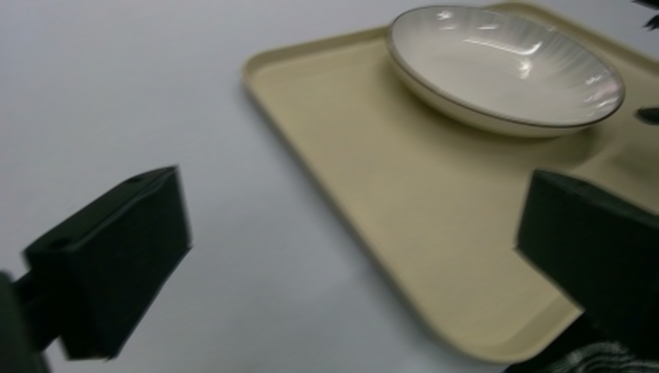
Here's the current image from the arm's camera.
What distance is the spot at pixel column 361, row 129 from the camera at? 24.5 centimetres
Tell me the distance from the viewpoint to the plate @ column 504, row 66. 30.8 centimetres
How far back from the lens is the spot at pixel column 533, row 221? 8.5 centimetres
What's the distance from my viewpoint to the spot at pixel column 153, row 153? 21.1 centimetres
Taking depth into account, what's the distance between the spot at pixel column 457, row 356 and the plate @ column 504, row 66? 26.5 centimetres
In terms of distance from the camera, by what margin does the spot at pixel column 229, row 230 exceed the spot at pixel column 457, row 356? 3.0 centimetres
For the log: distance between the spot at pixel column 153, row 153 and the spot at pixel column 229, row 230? 7.8 centimetres
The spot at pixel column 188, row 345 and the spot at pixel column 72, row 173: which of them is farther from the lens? the spot at pixel column 72, row 173
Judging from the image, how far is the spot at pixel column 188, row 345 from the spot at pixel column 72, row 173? 12.7 centimetres
